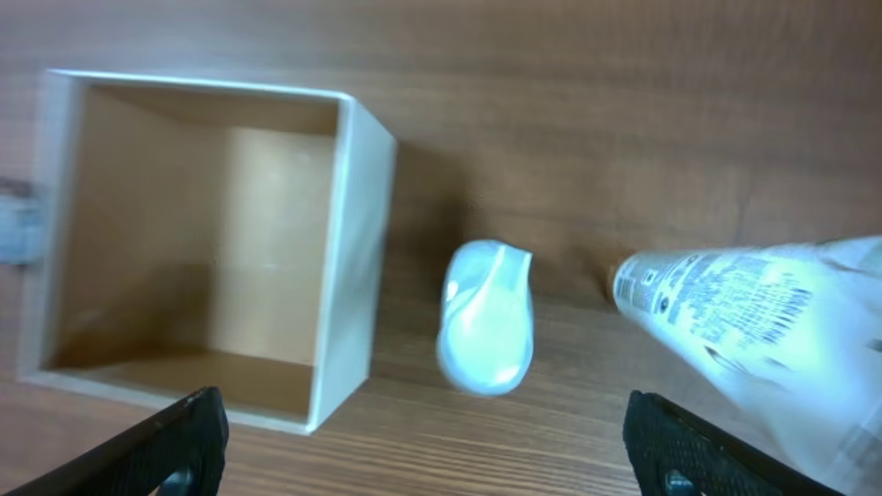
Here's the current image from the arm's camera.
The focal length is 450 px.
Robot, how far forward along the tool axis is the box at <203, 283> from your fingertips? Around 0.237 metres forward.
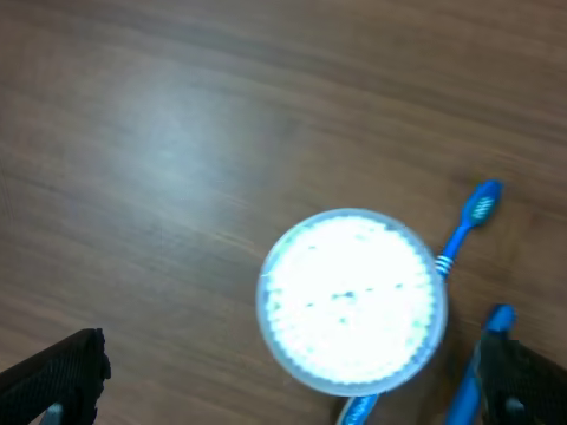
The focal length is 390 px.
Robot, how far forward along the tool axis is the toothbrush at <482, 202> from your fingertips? Around 0.141 metres forward.
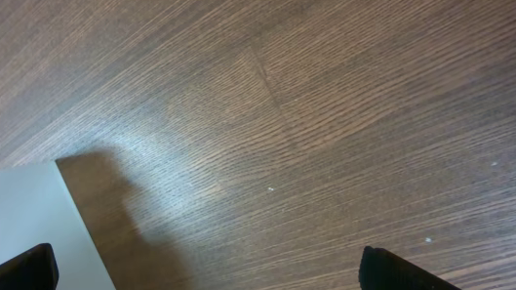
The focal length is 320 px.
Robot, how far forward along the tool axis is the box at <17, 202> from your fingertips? Around 0.171 metres forward.
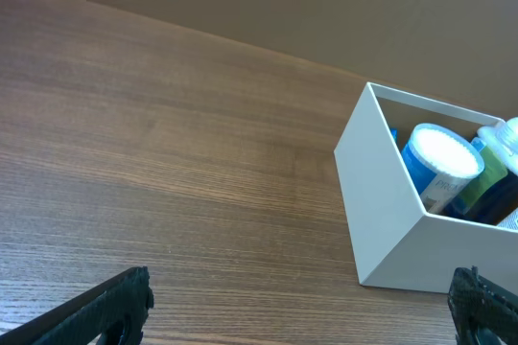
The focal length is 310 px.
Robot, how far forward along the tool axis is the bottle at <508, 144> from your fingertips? Around 0.220 metres forward.
